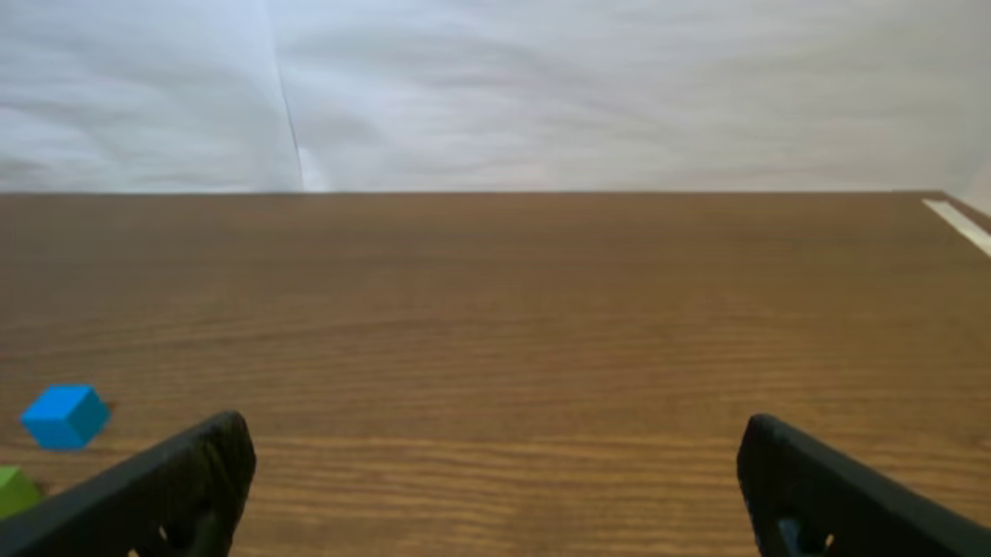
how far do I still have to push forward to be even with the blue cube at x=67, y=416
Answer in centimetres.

14.6

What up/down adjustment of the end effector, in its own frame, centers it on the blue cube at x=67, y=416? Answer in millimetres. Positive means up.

-136

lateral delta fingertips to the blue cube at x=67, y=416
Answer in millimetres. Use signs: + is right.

-254

